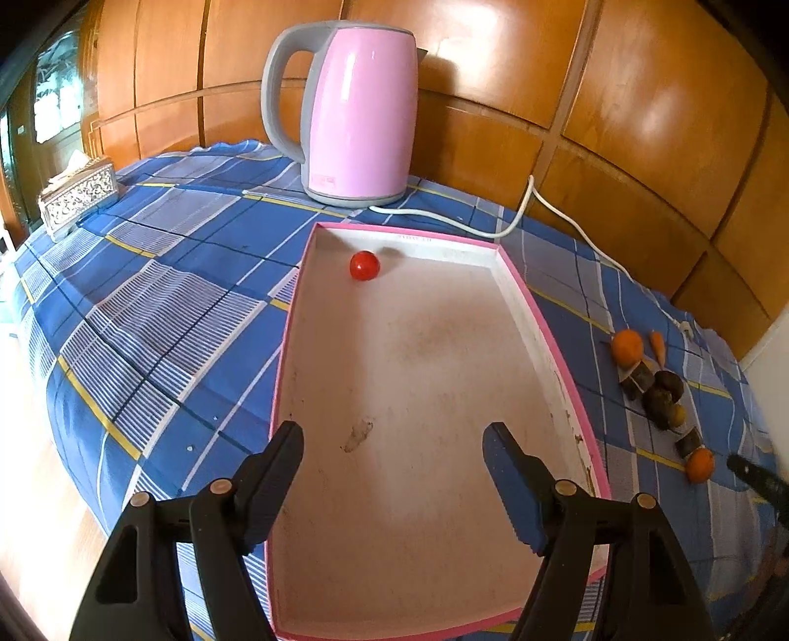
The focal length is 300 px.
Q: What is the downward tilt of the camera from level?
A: 44 deg
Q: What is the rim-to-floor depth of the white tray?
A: 0.9 inches
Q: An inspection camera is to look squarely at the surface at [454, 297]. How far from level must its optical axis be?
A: 89 deg
